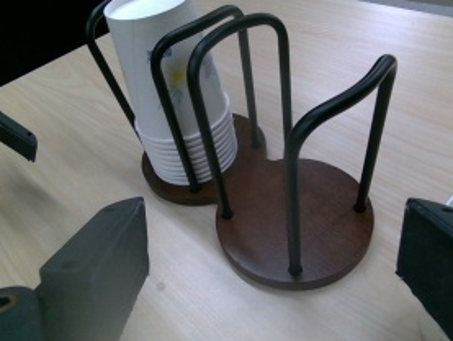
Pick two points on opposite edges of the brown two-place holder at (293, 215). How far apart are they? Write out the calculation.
Physical size ≈ 12.3 cm
Edge pixels: (174, 135), (373, 164)
Size in pixels = √((373 - 174)² + (164 - 135)²) = 201 px
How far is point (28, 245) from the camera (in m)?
0.275
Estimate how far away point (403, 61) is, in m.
0.368
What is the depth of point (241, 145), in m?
0.299
